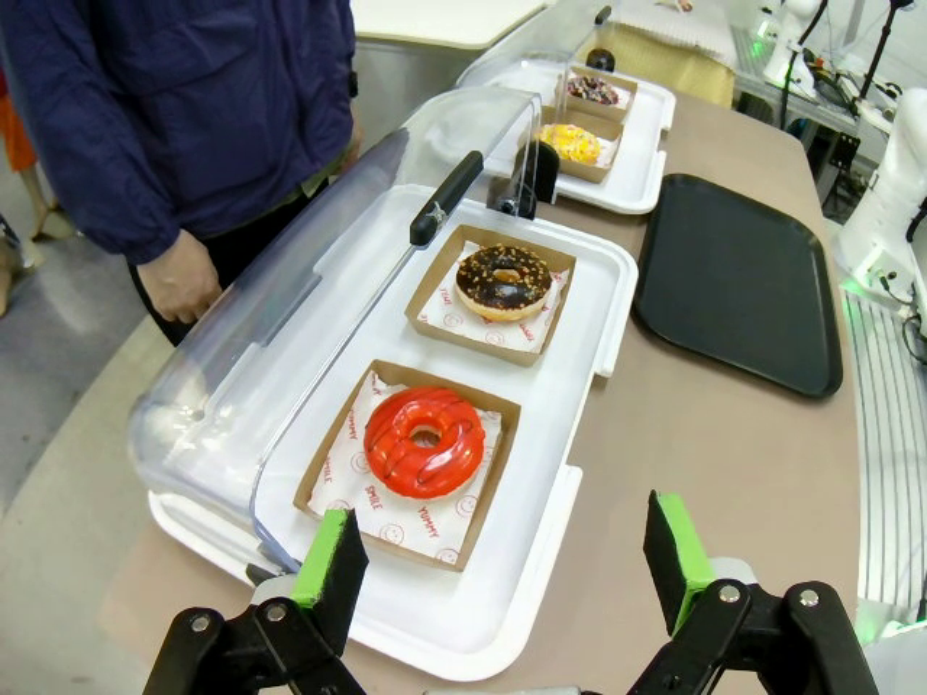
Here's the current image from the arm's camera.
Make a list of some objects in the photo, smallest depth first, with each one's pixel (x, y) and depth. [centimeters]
- clear plastic lid: [204, 430], 23.2 cm
- white tray: [471, 624], 33.2 cm
- red donut: [407, 468], 36.8 cm
- brown cardboard tray: [393, 374], 43.3 cm
- chocolate donut: [501, 283], 50.2 cm
- black tray: [727, 277], 57.6 cm
- white tray: [633, 184], 67.0 cm
- yellow donut: [571, 142], 67.3 cm
- brown cardboard tray: [611, 131], 75.9 cm
- brown cardboard tray: [616, 113], 76.7 cm
- chocolate donut: [597, 90], 79.7 cm

